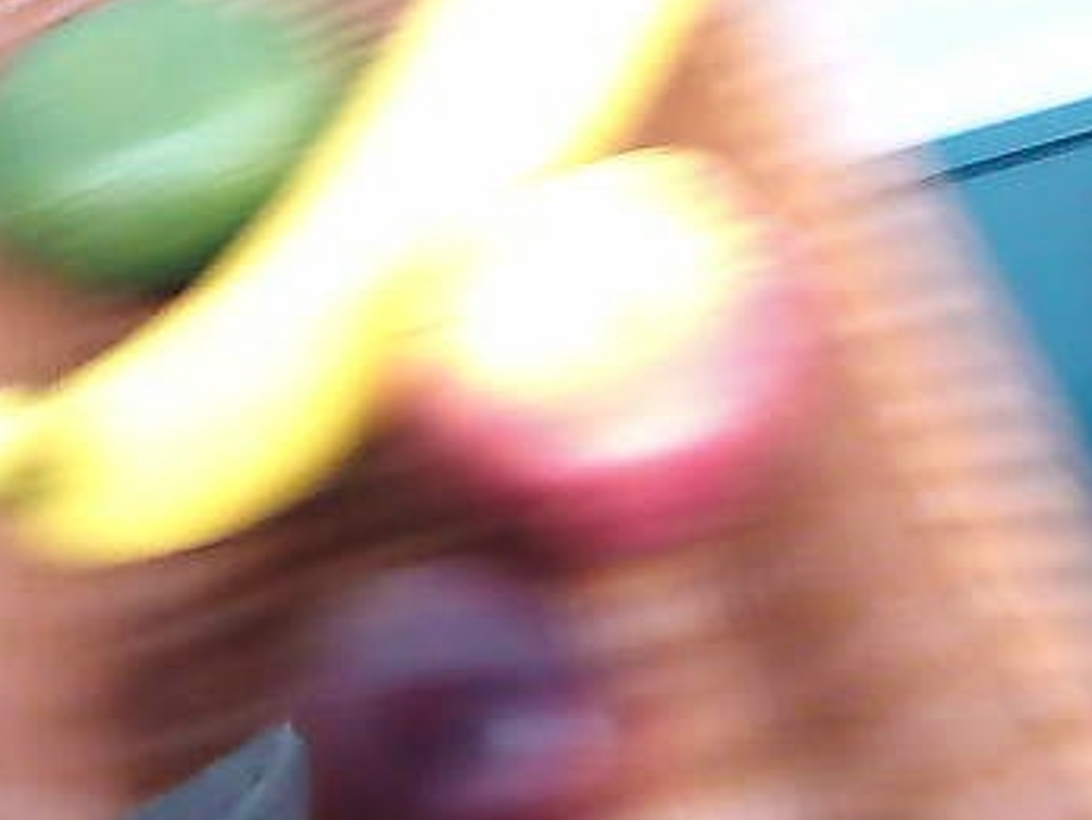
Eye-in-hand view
**After the wrist spins the camera half a turn around its viewing axis, where would the apple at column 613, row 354 be relative to the green fruit at column 130, row 140: right or left?
1. right
2. left**
2

**If the image were mirrored left-to-right, which side would the green fruit at column 130, row 140 be on relative to the apple, left or right?
1. right
2. left**
1

**Zoomed in at the top of this image and scrolling down, which of the green fruit at column 130, row 140 or the apple comes into view first?
1. the green fruit
2. the apple**
1

